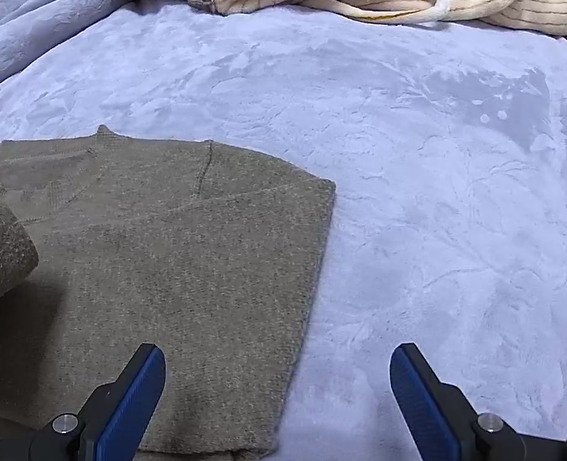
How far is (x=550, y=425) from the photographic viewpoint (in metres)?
0.13

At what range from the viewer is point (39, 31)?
40.8 centimetres

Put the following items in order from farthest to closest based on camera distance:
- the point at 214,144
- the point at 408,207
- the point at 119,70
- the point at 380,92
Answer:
the point at 119,70
the point at 380,92
the point at 214,144
the point at 408,207

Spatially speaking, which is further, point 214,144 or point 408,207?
point 214,144

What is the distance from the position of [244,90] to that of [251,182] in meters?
0.10

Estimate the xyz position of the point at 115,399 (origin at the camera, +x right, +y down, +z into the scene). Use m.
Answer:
(-0.043, 0.043, 0.079)

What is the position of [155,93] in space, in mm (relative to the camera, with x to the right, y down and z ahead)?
(-115, -126, 300)

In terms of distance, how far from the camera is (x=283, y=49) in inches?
11.99

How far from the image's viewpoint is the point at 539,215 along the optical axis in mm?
209

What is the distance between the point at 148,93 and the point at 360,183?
21.1 cm

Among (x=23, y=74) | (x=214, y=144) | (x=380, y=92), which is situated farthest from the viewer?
(x=23, y=74)

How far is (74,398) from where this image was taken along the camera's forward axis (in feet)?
0.51

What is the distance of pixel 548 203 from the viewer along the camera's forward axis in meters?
0.21

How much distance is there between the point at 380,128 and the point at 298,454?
0.22 m

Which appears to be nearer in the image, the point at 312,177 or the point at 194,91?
the point at 312,177

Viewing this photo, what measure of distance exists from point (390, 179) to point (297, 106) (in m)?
0.09

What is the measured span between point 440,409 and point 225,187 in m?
0.18

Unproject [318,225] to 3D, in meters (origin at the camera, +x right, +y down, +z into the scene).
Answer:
(0.019, -0.003, 0.198)

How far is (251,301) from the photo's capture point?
0.18 metres

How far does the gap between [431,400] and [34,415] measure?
19.7 cm

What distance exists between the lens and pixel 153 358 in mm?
104

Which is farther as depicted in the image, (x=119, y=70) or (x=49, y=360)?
(x=119, y=70)

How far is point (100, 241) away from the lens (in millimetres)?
211
